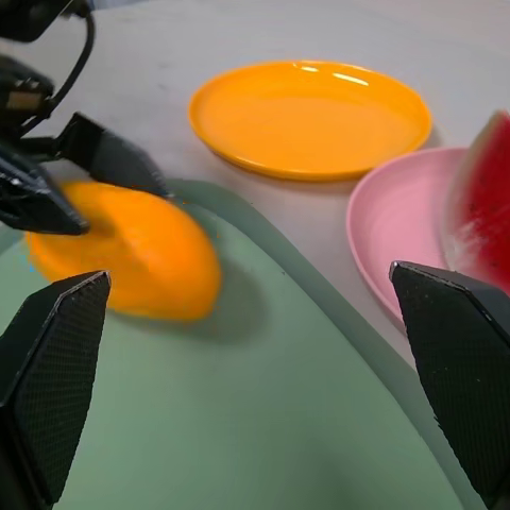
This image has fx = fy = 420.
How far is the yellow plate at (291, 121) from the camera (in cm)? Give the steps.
Real size ≈ 19.0 cm
Endpoints: (190, 121), (430, 121)
Size in the image = 430 − 190 = 240 px
Depth = focal length × real size / size in the image = 420 × 19.0 / 240 = 33.2 cm
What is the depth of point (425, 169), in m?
0.28
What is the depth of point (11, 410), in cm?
5.7
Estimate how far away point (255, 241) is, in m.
0.25
